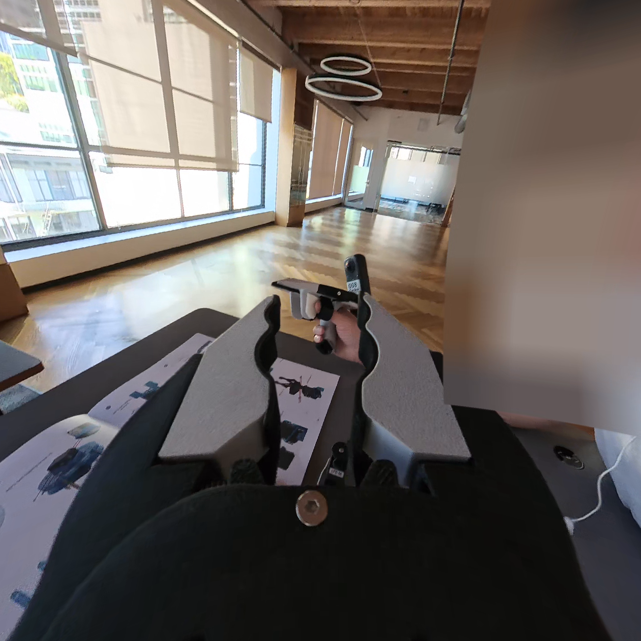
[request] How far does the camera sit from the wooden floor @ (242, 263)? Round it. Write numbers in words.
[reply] Three hundred eighty-five centimetres
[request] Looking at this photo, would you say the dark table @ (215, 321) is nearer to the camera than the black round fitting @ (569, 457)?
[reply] No
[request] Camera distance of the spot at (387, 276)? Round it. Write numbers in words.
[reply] Four hundred eighteen centimetres
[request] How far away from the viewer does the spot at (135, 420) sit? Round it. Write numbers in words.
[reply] Seven centimetres
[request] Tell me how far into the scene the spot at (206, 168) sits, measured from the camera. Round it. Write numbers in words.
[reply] Four hundred thirty-one centimetres
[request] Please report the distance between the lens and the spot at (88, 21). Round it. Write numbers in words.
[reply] Two hundred fifty-two centimetres
